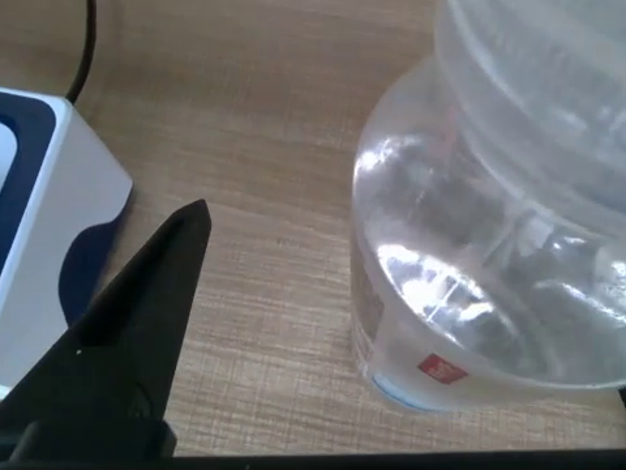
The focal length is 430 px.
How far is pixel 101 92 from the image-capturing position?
0.863 ft

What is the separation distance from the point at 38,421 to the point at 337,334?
156 millimetres

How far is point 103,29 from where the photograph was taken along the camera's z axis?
285 millimetres

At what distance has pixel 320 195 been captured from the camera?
0.241 meters

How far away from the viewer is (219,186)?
0.241 m

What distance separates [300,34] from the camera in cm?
28.9

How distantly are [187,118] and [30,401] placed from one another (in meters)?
0.215

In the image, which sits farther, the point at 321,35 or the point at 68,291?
the point at 321,35

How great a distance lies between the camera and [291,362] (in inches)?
8.04

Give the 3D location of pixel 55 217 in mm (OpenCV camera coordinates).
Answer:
(-101, -7, 174)

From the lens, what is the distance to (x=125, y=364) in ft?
0.249

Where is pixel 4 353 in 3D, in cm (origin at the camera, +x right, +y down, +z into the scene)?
(-10.8, 4.1, 15.6)

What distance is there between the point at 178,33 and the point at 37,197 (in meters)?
0.168

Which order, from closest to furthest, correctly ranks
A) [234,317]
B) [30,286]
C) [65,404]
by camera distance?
[65,404] < [30,286] < [234,317]

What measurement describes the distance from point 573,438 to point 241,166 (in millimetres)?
217

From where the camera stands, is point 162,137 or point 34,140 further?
point 162,137

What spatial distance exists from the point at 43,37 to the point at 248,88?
13.6 cm

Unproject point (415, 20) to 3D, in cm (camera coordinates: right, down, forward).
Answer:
(7.3, -15.3, 29.7)

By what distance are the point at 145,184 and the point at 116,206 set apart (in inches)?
1.18

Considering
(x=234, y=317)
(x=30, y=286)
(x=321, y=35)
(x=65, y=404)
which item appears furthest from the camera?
(x=321, y=35)

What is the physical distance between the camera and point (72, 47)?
27.9 centimetres

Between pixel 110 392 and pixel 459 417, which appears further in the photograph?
pixel 459 417

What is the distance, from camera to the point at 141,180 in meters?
0.239
